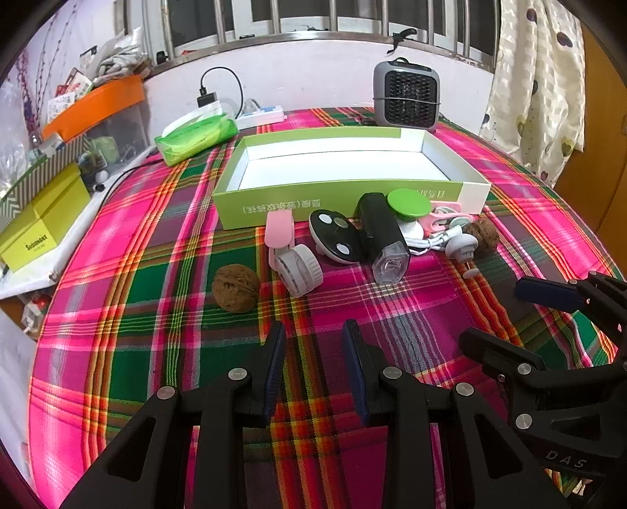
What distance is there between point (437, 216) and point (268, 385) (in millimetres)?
167

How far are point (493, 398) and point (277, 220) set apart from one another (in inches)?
6.92

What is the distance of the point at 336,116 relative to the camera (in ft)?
1.44

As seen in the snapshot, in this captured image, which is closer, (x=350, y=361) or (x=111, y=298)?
(x=350, y=361)

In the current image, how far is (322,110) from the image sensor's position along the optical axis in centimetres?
48.9

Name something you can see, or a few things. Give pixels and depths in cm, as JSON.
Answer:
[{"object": "pink clip", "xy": [279, 231], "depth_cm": 15.2}, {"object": "black disc", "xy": [336, 237], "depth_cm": 15.1}, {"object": "box", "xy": [344, 195], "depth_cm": 17.4}, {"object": "black lamp", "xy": [381, 239], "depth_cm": 13.8}, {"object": "tabletop", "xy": [156, 313], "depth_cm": 14.1}, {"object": "green knob", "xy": [408, 203], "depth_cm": 15.6}]

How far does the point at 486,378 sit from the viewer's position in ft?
0.32

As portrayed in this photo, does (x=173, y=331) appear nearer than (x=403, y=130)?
Yes

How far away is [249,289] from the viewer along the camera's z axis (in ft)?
0.43

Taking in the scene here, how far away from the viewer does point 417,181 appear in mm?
168

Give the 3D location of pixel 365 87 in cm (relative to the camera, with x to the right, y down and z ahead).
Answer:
(13.7, -47.1, 49.5)

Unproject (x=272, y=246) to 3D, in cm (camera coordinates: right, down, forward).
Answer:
(-2.5, -1.2, 14.3)

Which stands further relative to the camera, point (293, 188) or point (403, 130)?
point (403, 130)

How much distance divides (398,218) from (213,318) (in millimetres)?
139

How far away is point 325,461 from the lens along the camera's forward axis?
8.2 centimetres

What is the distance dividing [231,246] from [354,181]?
0.10m

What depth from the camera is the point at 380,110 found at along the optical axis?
0.33 m

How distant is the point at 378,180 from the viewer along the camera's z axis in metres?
0.17
